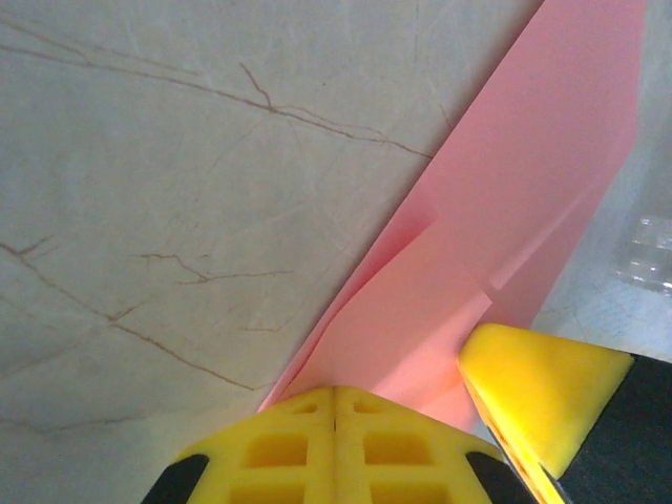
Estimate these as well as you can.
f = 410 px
Tell me the distance between the paper near (504, 209) and the spot at pixel (386, 112). Round it. 6 cm
So how far away from us is the paper near (504, 209) in this picture? Round it. 12 cm
Which of the spot at pixel (489, 160) and the spot at pixel (386, 112) is at the greater distance from the camera? The spot at pixel (489, 160)
depth check: the spot at pixel (180, 329) vs the spot at pixel (653, 457), which is farther The spot at pixel (653, 457)
camera to the spot at pixel (96, 447) distance pls
Round it. 6 cm
please estimate depth for the spot at pixel (386, 203)
Round it. 9 cm
Camera distance of the spot at pixel (457, 234)? Round it. 11 cm
